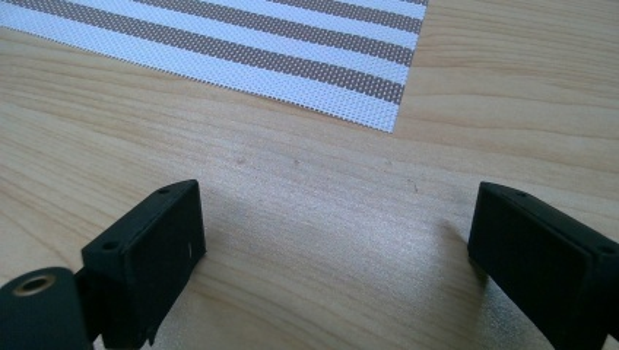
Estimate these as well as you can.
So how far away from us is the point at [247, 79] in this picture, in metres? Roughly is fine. Maybe 0.13 metres.
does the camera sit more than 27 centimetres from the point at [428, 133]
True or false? false
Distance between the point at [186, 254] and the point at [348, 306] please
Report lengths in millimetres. I get 49 millimetres.
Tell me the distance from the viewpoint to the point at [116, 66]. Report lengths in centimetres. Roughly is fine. I'd say 14 centimetres.
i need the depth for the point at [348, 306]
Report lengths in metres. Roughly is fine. Close to 0.09 metres.
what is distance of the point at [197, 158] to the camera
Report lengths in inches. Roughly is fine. I'd estimate 5 inches.
